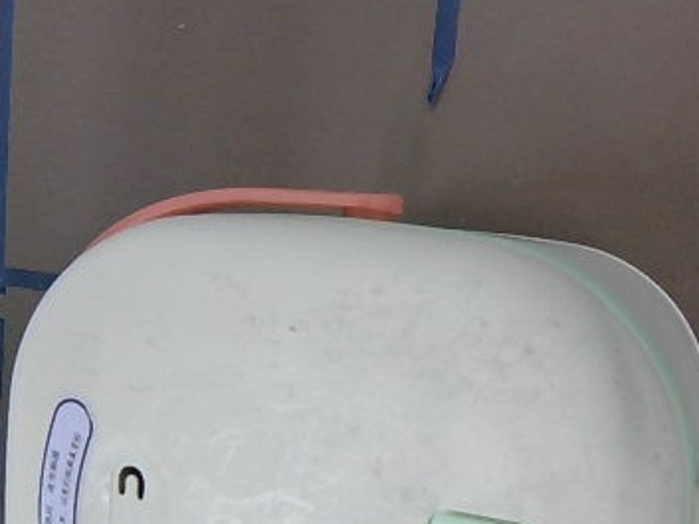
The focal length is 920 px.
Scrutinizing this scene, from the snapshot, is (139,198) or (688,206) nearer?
(688,206)

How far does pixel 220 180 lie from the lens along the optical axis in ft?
1.46

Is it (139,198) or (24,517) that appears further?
(139,198)

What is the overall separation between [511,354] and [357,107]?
236mm

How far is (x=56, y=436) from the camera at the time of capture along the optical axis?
246 millimetres

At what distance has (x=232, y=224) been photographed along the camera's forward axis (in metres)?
0.24

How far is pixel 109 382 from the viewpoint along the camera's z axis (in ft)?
0.78

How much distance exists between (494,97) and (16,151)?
262 millimetres

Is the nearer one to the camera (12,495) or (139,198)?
(12,495)

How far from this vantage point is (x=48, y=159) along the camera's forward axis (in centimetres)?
49.0

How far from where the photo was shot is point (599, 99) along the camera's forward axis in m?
0.37

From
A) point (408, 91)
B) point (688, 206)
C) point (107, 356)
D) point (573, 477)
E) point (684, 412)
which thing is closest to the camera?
point (573, 477)

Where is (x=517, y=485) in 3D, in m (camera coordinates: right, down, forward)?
(0.036, 0.048, 0.194)

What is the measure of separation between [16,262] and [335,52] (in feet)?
0.70

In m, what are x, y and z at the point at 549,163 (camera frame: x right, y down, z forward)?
(0.082, -0.040, 0.376)

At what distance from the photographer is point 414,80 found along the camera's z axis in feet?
1.31

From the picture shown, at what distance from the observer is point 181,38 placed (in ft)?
1.48

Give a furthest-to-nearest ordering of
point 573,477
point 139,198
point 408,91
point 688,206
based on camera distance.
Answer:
point 139,198 → point 408,91 → point 688,206 → point 573,477

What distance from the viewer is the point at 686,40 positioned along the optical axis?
35.2cm

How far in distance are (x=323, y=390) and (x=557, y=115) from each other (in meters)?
0.20

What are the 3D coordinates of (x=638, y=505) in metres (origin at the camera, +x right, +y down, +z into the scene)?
(0.062, 0.052, 0.191)

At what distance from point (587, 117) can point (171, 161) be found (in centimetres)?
20.2

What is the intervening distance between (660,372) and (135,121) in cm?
32.7
